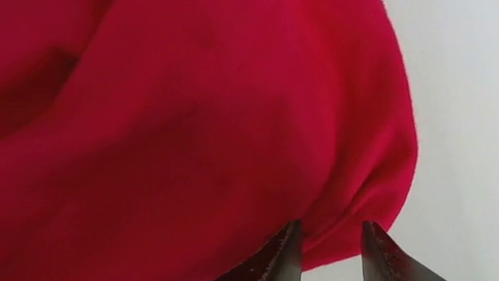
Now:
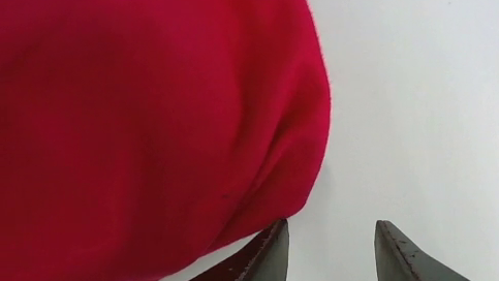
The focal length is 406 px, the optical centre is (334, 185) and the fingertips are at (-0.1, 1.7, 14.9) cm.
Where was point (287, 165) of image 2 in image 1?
[368, 210]
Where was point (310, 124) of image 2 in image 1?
[395, 178]
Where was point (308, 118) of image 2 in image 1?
[394, 172]
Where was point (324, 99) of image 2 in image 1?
[412, 157]
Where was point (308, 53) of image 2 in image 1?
[402, 116]
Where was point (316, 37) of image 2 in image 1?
[410, 101]
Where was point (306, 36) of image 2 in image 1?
[401, 100]
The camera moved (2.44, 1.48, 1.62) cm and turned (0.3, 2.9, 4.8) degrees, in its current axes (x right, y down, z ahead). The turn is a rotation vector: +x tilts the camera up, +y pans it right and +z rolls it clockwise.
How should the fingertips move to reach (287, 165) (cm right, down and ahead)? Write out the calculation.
Same point in image 1: (368, 210)
Lens distortion: small
Without the rotation = (368, 210) rotated by (-0.3, -2.9, -4.8) degrees = (349, 210)
Shift in x = 349 - 287 = 62 px
Pixels from centre = 349 - 334 = 15 px
Depth = (focal length · move right - pixels from centre · move ahead) / shift = (406 · 2.44 - 15 · 1.62) / 62 = (990.64 - 24.3) / 62 = 966.34 / 62 = 15.6 cm
Right of the camera = (x - centre x) · depth / focal length = (287 - 334) · 15.6 / 406 = -1.8 cm
Down from the camera = (y - centre y) · depth / focal length = (165 - 185) · 15.6 / 406 = -0.8 cm
Offset = (right, down, depth) - fingertips = (-1.8, -0.8, 15.6) - (-0.1, 1.7, 14.9) = (-1.7, -2.5, 0.7) cm
Between the fingers? no
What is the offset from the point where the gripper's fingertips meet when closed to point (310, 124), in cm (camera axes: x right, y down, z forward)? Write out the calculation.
Same point in image 1: (395, 178)
Lens distortion: small
Without the rotation = (395, 178) rotated by (-0.3, -2.9, -4.8) degrees = (373, 176)
Shift in x = 373 - 310 = 63 px
Pixels from centre = 373 - 334 = 39 px
Depth = (focal length · move right - pixels from centre · move ahead) / shift = (406 · 2.44 - 39 · 1.62) / 63 = (990.64 - 63.18) / 63 = 927.46 / 63 = 14.7 cm
Right of the camera = (x - centre x) · depth / focal length = (310 - 334) · 14.7 / 406 = -0.9 cm
Down from the camera = (y - centre y) · depth / focal length = (124 - 185) · 14.7 / 406 = -2.2 cm
Offset = (right, down, depth) - fingertips = (-0.9, -2.2, 14.7) - (-0.1, 1.7, 14.9) = (-0.8, -3.9, -0.2) cm
Between the fingers? no
